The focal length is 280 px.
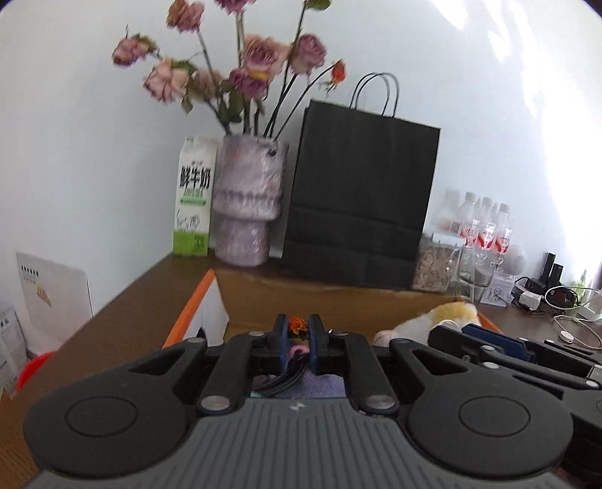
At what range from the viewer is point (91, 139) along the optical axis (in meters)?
0.546

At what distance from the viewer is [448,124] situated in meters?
0.540

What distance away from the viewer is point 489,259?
22.76 inches

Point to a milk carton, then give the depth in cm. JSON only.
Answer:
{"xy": [194, 197], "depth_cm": 50.6}

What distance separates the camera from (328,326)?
341mm

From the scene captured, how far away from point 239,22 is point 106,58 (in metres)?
0.478

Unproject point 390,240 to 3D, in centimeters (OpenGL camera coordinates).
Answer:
(17.1, 2.1, -50.8)

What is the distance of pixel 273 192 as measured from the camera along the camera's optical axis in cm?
49.6

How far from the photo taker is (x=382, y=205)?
0.493 metres

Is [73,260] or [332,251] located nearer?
[332,251]

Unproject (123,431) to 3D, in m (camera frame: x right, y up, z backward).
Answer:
(-0.037, -0.038, -0.041)

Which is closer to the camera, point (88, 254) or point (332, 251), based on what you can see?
point (332, 251)

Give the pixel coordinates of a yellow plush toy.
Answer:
[448, 314]

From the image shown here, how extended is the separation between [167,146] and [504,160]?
0.834m

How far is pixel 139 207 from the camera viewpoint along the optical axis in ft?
1.982

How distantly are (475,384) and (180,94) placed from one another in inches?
18.93

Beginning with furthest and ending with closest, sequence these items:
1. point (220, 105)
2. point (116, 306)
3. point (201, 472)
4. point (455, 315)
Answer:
1. point (220, 105)
2. point (116, 306)
3. point (455, 315)
4. point (201, 472)

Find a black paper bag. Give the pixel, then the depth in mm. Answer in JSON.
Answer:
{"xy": [361, 192], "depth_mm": 491}

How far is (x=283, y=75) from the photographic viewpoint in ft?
1.399

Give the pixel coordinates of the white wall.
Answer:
(546,113)

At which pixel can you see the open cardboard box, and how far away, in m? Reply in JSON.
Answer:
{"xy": [196, 301], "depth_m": 0.241}

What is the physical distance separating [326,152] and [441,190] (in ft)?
1.013
